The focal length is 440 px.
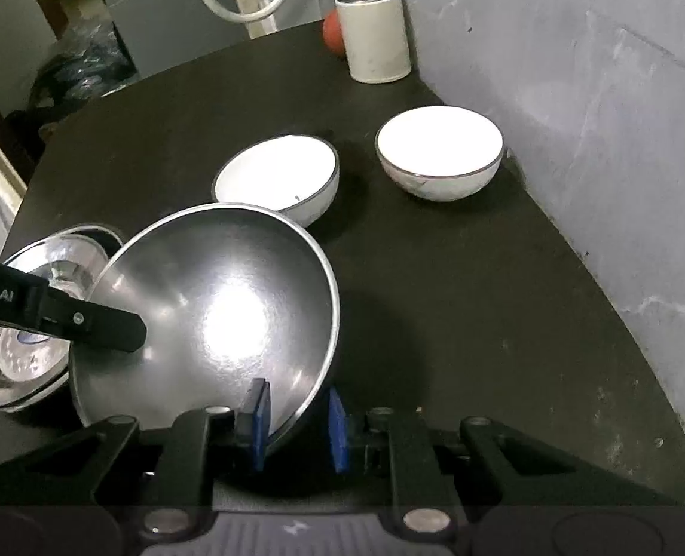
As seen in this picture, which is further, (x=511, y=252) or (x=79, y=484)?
(x=511, y=252)

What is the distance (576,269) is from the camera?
0.25 m

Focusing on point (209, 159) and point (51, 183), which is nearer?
point (209, 159)

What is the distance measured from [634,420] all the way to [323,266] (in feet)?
0.59

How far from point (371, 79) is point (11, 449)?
0.47 meters

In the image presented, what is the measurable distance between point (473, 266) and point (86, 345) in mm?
218

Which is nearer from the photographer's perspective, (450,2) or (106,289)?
(106,289)

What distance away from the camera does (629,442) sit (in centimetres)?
18.0

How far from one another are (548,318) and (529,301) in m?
0.01

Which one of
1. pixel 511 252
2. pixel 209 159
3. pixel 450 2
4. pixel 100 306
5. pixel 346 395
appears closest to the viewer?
pixel 100 306

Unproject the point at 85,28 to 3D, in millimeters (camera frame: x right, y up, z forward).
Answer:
(-1083, 1099, 1469)

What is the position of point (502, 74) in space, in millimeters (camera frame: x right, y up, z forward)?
(117, 144, 281)

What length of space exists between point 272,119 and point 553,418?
1.202ft

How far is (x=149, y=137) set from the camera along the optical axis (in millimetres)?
460

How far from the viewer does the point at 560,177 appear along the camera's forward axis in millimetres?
258

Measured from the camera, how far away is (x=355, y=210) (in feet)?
1.04

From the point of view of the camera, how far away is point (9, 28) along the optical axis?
136.6 centimetres

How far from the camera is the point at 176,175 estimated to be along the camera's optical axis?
0.39m

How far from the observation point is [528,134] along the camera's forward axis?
0.28m

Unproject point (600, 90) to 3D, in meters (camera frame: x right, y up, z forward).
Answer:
(0.136, 0.096, 0.188)

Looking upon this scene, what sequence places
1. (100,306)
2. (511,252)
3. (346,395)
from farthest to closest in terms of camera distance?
(511,252), (346,395), (100,306)

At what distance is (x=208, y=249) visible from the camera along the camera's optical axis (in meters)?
0.20

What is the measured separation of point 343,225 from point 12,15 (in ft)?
7.04
